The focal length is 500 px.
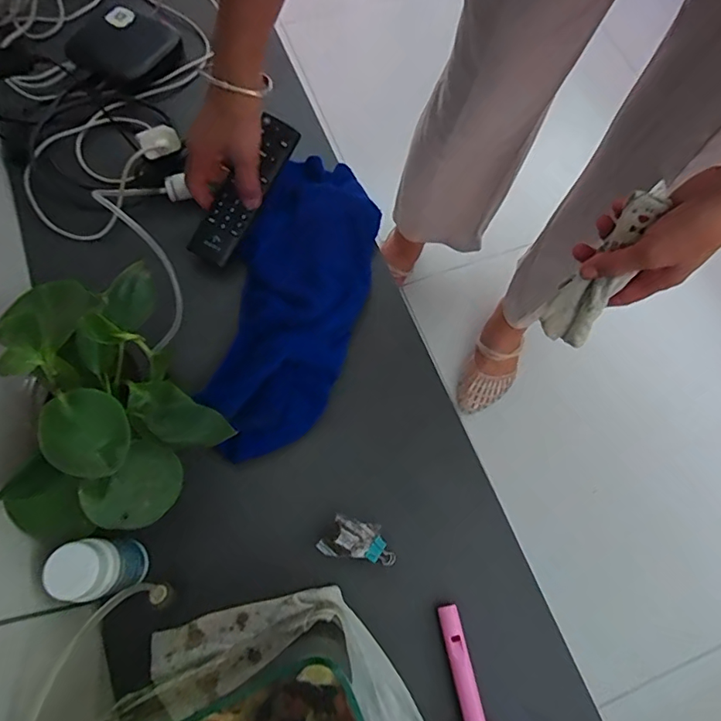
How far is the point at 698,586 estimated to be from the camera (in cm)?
98.2

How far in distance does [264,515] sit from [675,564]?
0.975 meters

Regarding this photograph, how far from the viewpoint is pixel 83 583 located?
344mm

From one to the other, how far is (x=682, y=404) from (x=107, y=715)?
4.642 ft

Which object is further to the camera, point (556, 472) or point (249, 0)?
point (556, 472)

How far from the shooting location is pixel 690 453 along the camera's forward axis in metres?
1.237

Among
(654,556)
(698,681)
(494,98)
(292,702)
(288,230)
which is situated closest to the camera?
(292,702)

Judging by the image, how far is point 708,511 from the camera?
43.89 inches

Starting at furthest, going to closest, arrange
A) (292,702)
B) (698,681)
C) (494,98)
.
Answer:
(698,681), (494,98), (292,702)

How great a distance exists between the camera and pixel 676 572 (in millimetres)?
1030

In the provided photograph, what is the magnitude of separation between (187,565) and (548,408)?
4.102 feet

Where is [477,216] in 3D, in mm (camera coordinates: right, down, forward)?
(198, -244, 849)

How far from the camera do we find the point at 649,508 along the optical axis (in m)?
1.181

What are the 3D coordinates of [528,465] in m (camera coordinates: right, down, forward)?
(0.466, 0.290, 1.389)

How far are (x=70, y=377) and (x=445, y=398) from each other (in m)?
0.339

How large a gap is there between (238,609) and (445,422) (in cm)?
25.8

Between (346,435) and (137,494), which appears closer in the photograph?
(137,494)

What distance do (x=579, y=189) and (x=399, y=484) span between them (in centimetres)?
45.9

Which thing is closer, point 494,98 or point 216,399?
point 216,399

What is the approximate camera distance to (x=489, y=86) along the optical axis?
1.801 ft

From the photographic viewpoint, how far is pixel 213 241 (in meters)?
0.506

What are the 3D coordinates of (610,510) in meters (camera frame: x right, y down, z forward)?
(0.606, 0.364, 1.215)

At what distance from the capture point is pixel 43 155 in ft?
1.794
